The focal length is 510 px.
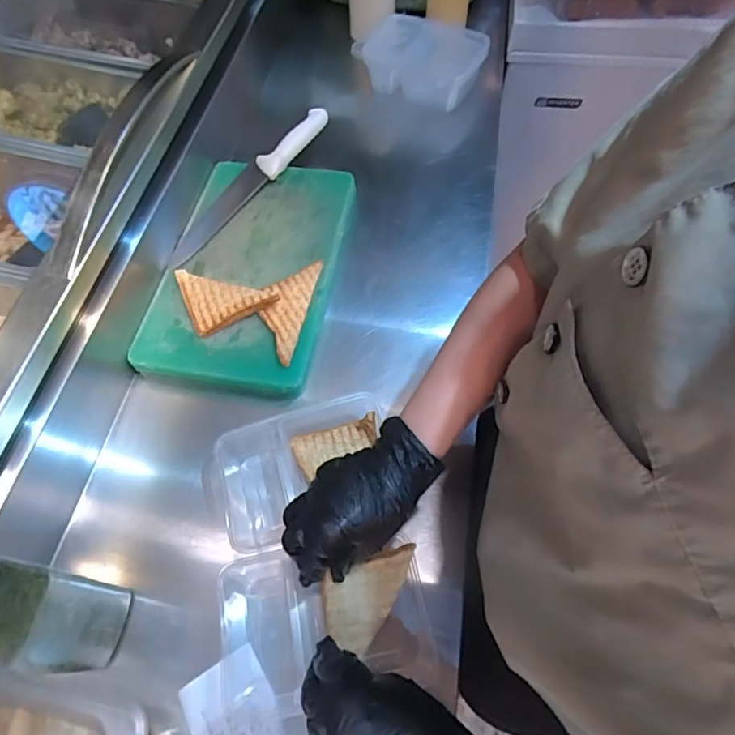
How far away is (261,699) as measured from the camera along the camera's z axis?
42.4 cm

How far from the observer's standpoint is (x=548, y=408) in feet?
0.867

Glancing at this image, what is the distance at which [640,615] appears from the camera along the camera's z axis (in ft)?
0.744

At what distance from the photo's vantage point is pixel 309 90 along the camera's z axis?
1.053 metres

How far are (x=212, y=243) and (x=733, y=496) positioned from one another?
0.583 m

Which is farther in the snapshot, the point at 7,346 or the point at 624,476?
the point at 7,346

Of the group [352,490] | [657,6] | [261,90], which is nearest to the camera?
[352,490]

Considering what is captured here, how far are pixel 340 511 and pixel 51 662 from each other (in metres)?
0.250

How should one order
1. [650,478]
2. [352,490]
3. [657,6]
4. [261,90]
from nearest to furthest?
[650,478] < [352,490] < [657,6] < [261,90]

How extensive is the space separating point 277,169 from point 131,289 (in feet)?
0.814

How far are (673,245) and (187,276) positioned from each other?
505mm

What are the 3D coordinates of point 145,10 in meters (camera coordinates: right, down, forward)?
(-0.345, -0.553, 0.760)

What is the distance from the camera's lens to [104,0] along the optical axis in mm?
748

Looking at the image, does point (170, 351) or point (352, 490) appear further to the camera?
point (170, 351)

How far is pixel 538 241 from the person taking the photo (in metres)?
0.362

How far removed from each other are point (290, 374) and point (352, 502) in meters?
0.188

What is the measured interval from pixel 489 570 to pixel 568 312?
0.169 m

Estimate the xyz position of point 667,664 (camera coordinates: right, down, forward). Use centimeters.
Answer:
(12.0, 11.9, 21.7)

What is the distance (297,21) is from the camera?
0.929 metres

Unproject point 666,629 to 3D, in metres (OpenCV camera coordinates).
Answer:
(0.119, 0.105, 0.215)

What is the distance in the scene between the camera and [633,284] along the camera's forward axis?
0.230 m

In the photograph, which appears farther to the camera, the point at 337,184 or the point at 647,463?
the point at 337,184

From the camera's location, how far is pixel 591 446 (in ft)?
0.770
